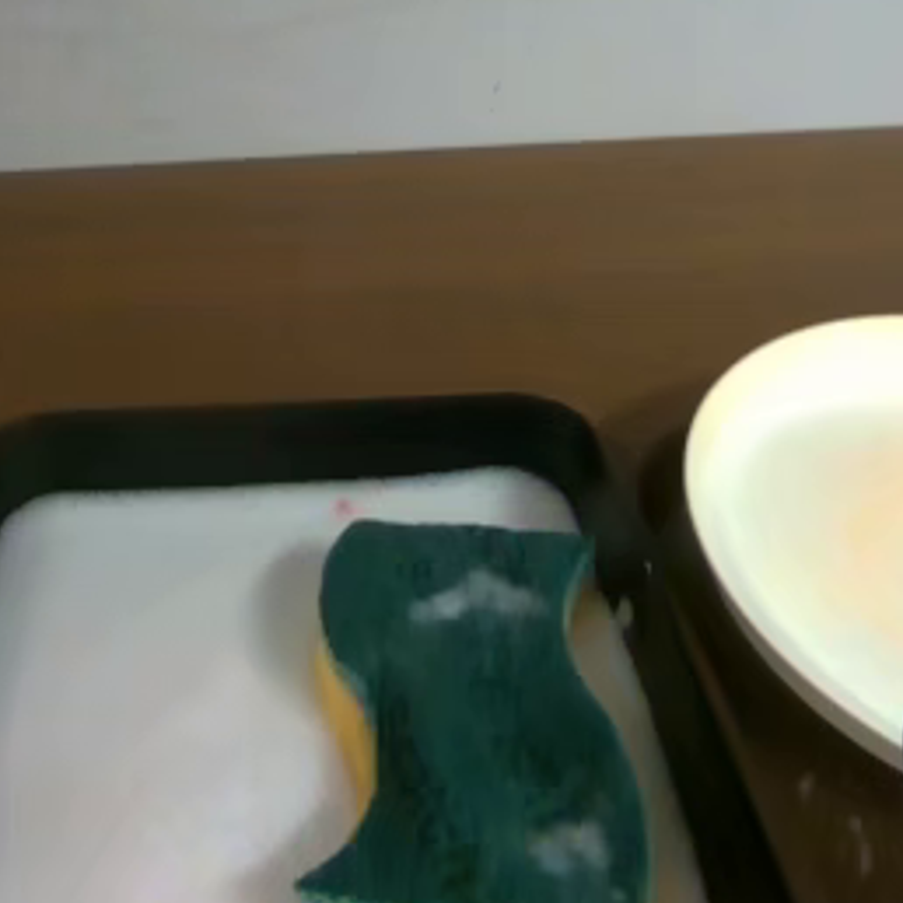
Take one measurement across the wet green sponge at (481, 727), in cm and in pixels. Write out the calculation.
Real size ≈ 6.6 cm
Endpoints: (330, 722), (613, 732)
Apparent size = √((613 − 330)² + (732 − 722)²) = 283 px
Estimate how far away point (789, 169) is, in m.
0.60
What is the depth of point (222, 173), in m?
0.60
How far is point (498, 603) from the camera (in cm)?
28.5
